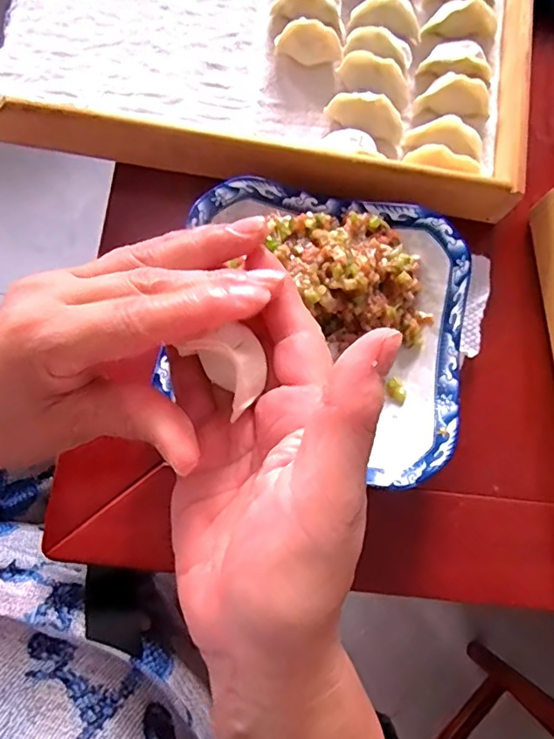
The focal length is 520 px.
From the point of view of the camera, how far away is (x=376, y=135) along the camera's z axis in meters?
0.379

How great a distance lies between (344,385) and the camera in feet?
0.536

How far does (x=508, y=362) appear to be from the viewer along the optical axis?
360mm

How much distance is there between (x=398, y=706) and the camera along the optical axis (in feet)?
3.125

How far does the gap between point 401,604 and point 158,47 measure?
3.373 feet

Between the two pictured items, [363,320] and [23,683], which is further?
[363,320]

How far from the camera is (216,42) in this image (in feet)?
1.320

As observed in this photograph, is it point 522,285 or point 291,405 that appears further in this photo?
point 522,285

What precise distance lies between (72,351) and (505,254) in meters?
0.319

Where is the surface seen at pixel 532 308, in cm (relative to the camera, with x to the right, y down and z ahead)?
(18.2, -4.3, 36.9)

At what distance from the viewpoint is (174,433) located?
190mm

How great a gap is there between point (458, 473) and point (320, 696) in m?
0.207

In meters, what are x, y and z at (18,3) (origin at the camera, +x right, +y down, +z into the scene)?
(-0.199, -0.282, 0.401)

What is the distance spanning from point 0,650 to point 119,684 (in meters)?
0.057

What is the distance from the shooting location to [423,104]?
1.270 ft

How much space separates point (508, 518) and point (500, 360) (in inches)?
4.18

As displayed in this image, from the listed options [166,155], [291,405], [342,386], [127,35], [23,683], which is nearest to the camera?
[342,386]

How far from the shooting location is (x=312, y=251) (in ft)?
1.051

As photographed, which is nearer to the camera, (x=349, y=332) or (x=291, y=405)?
(x=291, y=405)

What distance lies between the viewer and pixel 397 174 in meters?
0.349

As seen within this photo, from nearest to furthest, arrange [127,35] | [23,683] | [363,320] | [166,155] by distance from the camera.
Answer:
[23,683]
[363,320]
[166,155]
[127,35]

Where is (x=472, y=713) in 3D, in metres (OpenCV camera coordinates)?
(0.305, 0.537, 0.809)

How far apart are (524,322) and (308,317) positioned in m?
0.222
